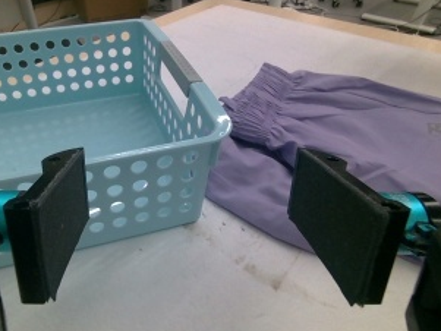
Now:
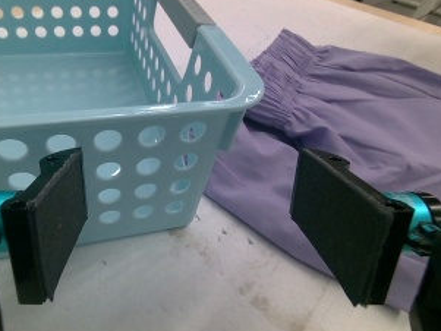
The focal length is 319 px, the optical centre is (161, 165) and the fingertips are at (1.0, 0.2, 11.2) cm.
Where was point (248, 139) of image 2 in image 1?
[237, 155]
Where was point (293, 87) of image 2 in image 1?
[273, 110]
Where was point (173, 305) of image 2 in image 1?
[190, 273]
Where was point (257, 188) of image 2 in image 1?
[246, 190]
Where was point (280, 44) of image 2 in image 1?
[261, 76]
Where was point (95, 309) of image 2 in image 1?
[137, 279]
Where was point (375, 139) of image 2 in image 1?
[335, 146]
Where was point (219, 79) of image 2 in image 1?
[205, 121]
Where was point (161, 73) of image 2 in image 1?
[169, 112]
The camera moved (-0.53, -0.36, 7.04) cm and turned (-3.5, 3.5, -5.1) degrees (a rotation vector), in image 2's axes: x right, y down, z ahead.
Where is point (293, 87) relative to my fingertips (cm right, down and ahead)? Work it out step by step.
Same point in image 1: (273, 110)
Lens distortion: small
With the camera's turn undone = (273, 110) rotated by (3.5, -3.5, 5.1) degrees = (258, 100)
Shift in x = 258 - 293 = -35 px
Pixels from centre = 258 - 161 = 97 px
Depth = (focal length × move right - pixels from centre × move ahead) / shift = (319 × (-0.53) - 97 × 7.04) / (-35) = (-169.07 - 682.88) / (-35) = -851.95 / (-35) = 24.3 cm
Right of the camera = (x - centre x) × depth / focal length = (293 - 161) × 24.3 / 319 = 10.1 cm
Down from the camera = (y - centre y) × depth / focal length = (87 - 165) × 24.3 / 319 = -5.9 cm
From the fingertips = (right, down, depth) - fingertips = (10.1, -5.9, 24.3) - (1.0, 0.2, 11.2) = (9.1, -6.1, 13.1) cm
Is that point where the fingertips would close? no
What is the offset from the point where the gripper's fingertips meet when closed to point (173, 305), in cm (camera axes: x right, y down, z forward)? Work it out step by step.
Same point in image 1: (190, 273)
Lens distortion: small
With the camera's turn undone = (190, 273) rotated by (3.5, -3.5, 5.1) degrees = (161, 253)
Shift in y = 253 - 305 = -52 px
Pixels from centre = 253 - 165 = 88 px
Depth = (focal length × move down - pixels from centre × move ahead) / shift = (319 × (-0.36) - 88 × 7.04) / (-52) = (-114.84 - 619.52) / (-52) = -734.36 / (-52) = 14.1 cm
Right of the camera = (x - centre x) × depth / focal length = (173 - 161) × 14.1 / 319 = 0.5 cm
Down from the camera = (y - centre y) × depth / focal length = (305 - 165) × 14.1 / 319 = 6.2 cm
From the fingertips = (right, down, depth) - fingertips = (0.5, 6.2, 14.1) - (1.0, 0.2, 11.2) = (-0.5, 6.0, 2.9) cm
Is that point where the fingertips would close? no
